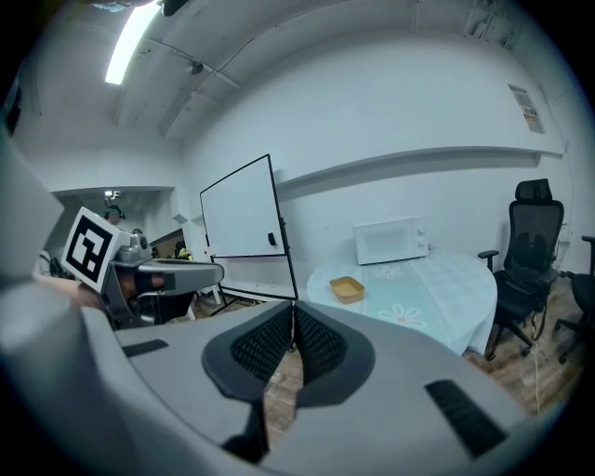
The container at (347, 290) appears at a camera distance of 59.4 centimeters.
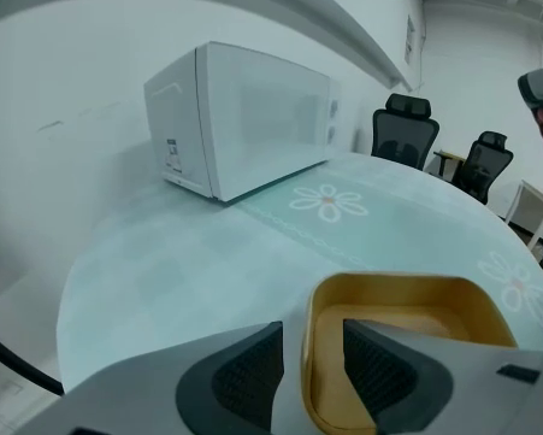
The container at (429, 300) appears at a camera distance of 12.1 centimeters.
